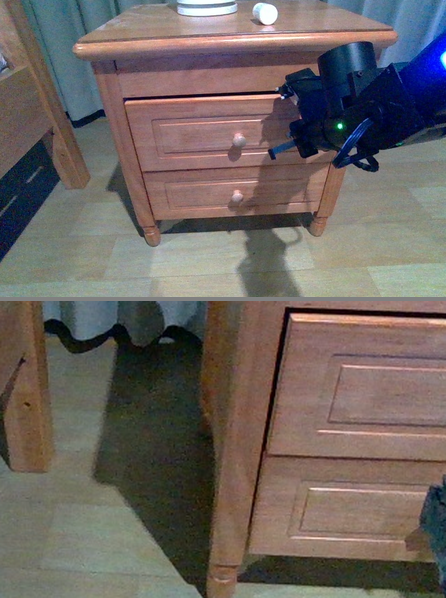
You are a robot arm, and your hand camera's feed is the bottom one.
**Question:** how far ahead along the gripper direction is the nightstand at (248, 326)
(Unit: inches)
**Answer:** Looks like 13.1 inches.

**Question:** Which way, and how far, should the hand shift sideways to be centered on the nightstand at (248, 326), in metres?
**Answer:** Approximately 0.069 metres right.

